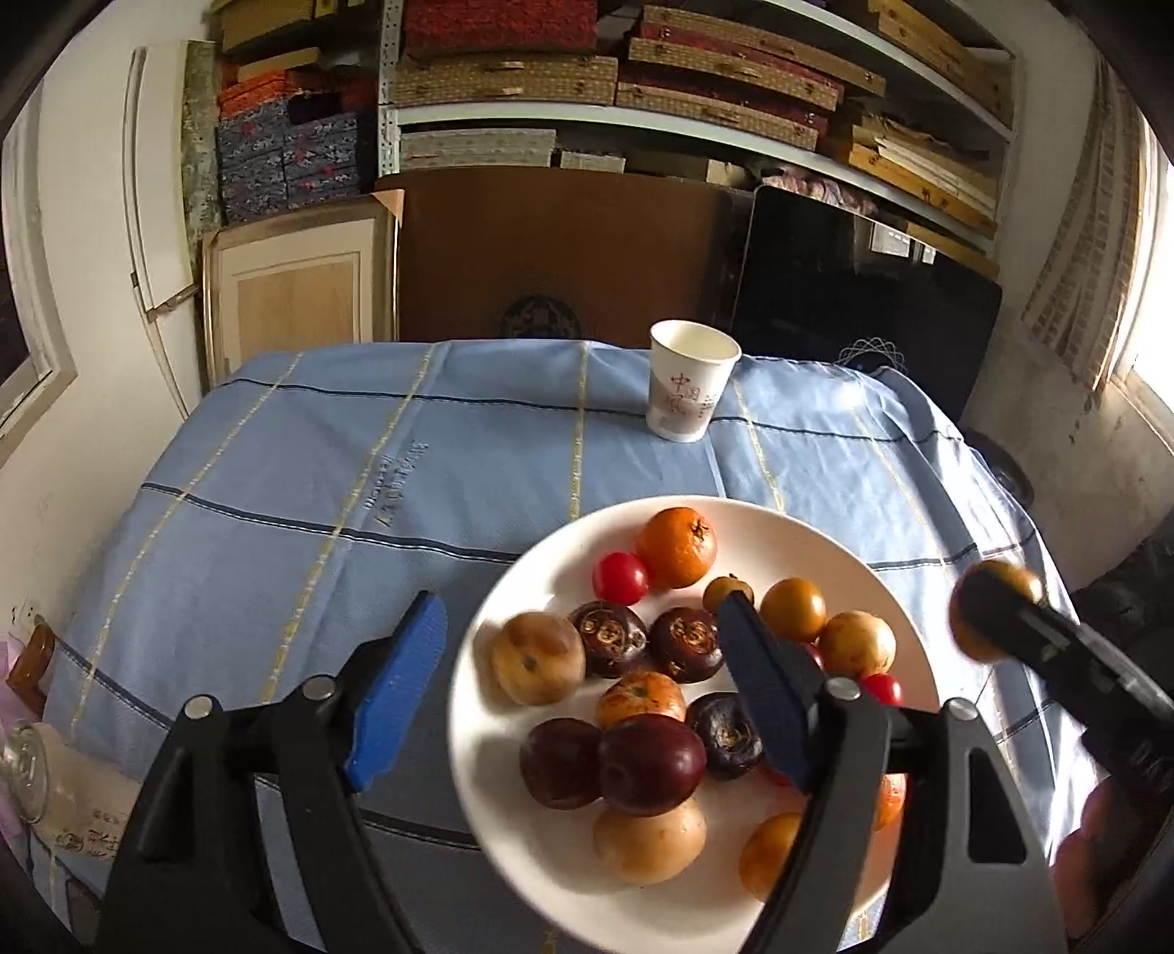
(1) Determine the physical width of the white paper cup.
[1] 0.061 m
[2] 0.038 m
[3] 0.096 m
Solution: 1
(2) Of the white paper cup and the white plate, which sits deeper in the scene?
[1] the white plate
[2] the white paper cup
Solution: 2
